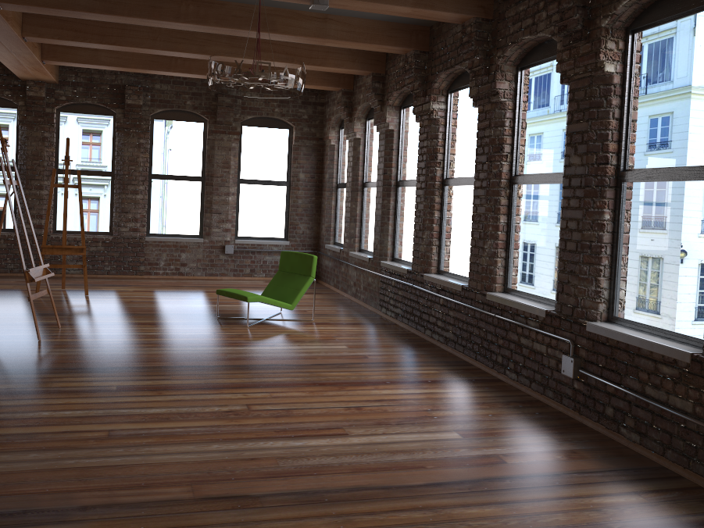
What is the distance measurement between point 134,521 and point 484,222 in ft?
13.7

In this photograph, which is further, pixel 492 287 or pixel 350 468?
pixel 492 287

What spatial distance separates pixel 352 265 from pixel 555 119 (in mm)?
5022

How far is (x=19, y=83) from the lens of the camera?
1067 centimetres

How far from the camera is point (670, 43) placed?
4325 mm

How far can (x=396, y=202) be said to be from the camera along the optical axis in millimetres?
8946

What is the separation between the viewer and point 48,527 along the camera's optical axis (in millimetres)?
2960

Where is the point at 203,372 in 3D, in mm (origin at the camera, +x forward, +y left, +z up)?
(5612, 1197, -876)

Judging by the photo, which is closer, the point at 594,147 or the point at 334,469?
the point at 334,469

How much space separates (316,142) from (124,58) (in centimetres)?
381

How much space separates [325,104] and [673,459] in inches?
359

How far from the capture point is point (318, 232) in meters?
12.3

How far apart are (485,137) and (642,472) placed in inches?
130

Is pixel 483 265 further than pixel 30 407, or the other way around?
pixel 483 265

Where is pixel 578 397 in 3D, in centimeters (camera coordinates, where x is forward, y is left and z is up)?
(490, -158, -93)

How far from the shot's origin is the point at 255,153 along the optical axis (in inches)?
474

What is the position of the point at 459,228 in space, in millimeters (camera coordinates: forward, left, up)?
(7151, -1113, 369)

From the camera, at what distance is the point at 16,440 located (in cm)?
392

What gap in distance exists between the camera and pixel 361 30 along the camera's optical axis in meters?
7.25

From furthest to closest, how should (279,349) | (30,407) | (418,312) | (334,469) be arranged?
(418,312) > (279,349) > (30,407) > (334,469)

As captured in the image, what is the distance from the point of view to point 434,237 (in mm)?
7589

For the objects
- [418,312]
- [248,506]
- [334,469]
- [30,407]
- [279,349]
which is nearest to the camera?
[248,506]

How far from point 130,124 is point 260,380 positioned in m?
7.17
